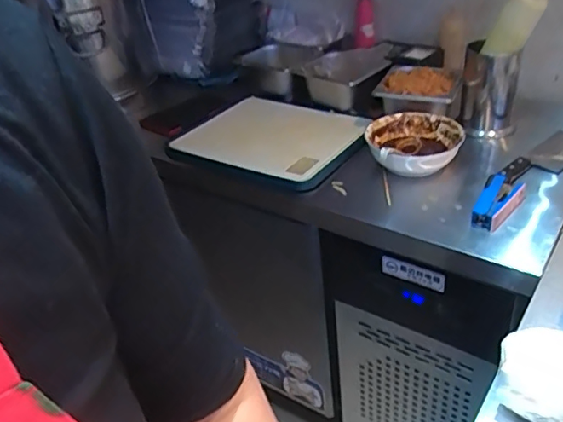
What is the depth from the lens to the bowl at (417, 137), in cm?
95.7
